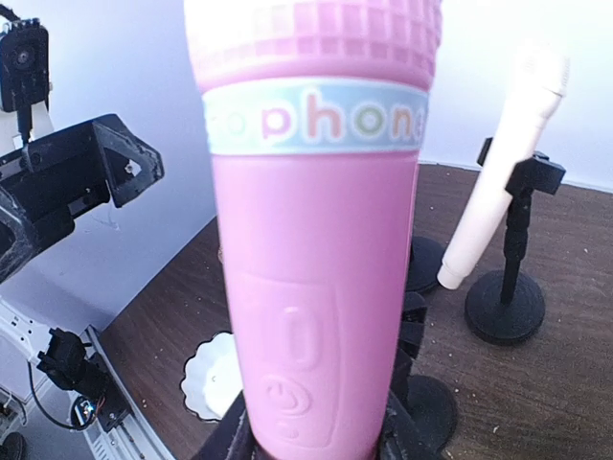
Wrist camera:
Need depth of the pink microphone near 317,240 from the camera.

Roughly 43 millimetres.

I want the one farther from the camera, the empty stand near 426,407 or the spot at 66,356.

The spot at 66,356.

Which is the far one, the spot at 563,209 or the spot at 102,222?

The spot at 102,222.

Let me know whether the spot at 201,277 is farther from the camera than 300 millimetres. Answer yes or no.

Yes.

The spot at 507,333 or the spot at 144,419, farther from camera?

The spot at 144,419.

